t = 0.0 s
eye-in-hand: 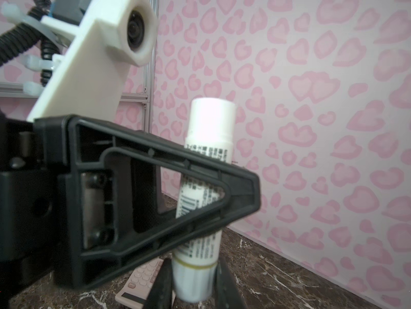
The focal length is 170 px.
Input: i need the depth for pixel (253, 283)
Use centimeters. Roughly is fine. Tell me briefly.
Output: Along the camera's viewing axis, pixel (253, 283) is 49cm out.
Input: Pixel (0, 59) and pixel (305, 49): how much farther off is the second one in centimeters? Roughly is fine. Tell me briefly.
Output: The distance from the camera to pixel (305, 49) exceeds that to pixel (0, 59) by 42cm.
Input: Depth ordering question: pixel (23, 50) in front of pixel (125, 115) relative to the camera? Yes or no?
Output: Yes.
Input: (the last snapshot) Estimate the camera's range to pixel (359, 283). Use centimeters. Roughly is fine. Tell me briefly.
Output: The camera sees pixel (359, 283) at a depth of 54cm.
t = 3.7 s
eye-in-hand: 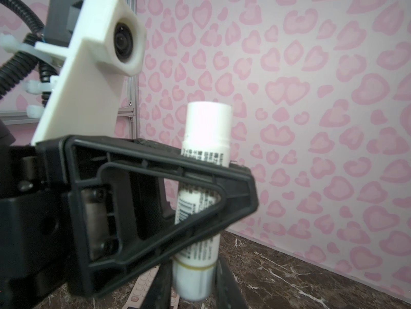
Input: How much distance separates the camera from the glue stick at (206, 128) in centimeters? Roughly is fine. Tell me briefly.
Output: Seen from the camera, the glue stick at (206, 128) lies at a depth of 8cm.
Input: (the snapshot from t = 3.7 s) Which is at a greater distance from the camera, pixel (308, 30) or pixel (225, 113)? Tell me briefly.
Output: Out of pixel (308, 30) and pixel (225, 113), the one further from the camera is pixel (308, 30).
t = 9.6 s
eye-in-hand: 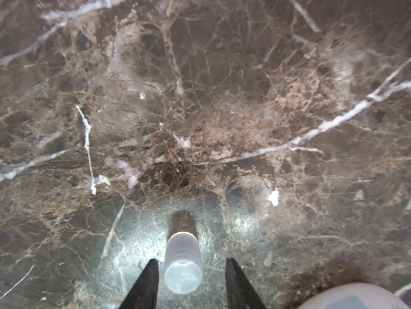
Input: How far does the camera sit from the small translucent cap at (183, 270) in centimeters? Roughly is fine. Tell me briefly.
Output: In this image, the depth of the small translucent cap at (183, 270) is roughly 10cm.
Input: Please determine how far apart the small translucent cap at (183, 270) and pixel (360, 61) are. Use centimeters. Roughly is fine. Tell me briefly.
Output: The Euclidean distance from the small translucent cap at (183, 270) to pixel (360, 61) measures 17cm.
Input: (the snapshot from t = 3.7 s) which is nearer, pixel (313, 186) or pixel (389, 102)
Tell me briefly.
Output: Of pixel (313, 186) and pixel (389, 102), the lower depth value goes to pixel (389, 102).
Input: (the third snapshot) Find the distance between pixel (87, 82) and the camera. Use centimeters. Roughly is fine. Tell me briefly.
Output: Measured from the camera, pixel (87, 82) is 10cm away.
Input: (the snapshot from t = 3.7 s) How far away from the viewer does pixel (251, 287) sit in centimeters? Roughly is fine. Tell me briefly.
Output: From the lens, pixel (251, 287) is about 49cm away.
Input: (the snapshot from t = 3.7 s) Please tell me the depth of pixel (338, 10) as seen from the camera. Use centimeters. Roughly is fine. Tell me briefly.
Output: The distance between the lens and pixel (338, 10) is 48cm.
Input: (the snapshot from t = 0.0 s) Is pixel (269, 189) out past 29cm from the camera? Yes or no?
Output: Yes.
